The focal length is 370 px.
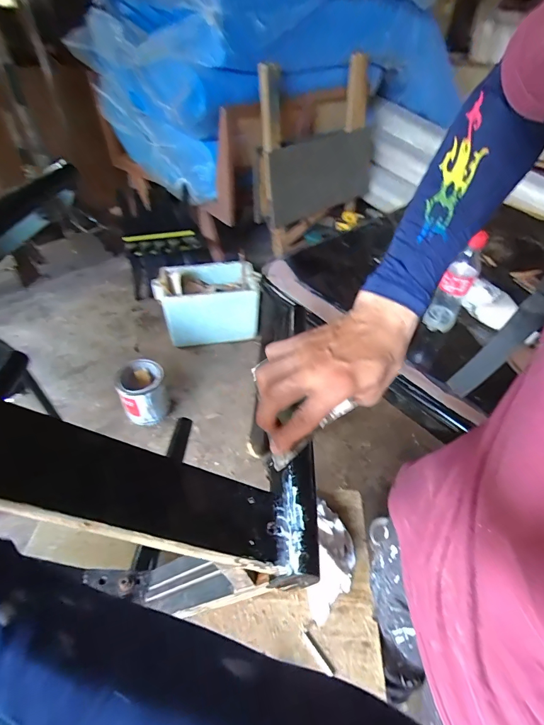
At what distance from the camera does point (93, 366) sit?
163.0 centimetres

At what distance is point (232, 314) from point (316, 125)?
1.01m

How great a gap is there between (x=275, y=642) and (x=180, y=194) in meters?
1.88

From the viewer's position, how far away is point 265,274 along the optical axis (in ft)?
2.74

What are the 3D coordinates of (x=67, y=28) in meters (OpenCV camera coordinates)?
(-1.083, -1.766, 1.953)

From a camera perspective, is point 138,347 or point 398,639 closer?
point 398,639

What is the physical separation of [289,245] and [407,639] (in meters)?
1.70

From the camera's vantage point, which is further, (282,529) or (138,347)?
(138,347)

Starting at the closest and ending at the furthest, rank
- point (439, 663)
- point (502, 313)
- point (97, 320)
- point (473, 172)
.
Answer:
1. point (473, 172)
2. point (439, 663)
3. point (502, 313)
4. point (97, 320)

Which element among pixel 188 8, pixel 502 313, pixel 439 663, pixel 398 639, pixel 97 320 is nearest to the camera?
pixel 439 663

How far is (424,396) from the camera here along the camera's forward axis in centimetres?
61.5

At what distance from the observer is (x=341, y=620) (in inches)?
23.05

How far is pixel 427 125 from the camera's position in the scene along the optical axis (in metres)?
2.02

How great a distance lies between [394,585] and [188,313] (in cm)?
130.7

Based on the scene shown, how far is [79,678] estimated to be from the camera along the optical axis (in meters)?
0.12

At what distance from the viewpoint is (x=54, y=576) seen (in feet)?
0.51

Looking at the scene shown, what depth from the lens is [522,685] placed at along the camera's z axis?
0.30 metres

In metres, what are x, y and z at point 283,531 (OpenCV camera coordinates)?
(0.011, 0.161, 0.352)

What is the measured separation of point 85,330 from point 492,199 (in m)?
1.95

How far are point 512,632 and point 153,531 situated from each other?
30.4 cm

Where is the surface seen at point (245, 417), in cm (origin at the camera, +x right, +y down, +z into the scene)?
(-10.4, 21.4, 143.5)

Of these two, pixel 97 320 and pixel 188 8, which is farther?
pixel 97 320

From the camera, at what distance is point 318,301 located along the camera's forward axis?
2.558 feet
